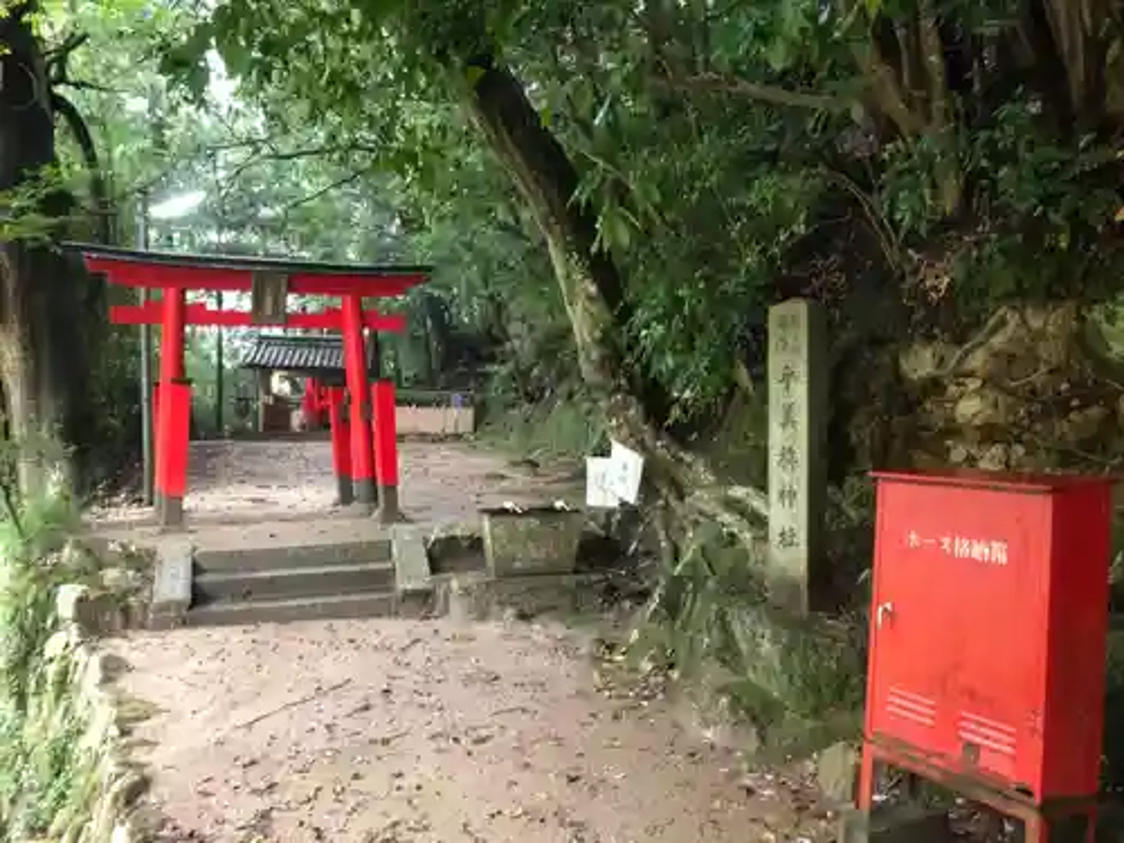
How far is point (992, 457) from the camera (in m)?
5.367
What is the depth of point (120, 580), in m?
8.500
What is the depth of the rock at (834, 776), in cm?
455.5
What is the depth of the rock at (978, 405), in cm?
542.2
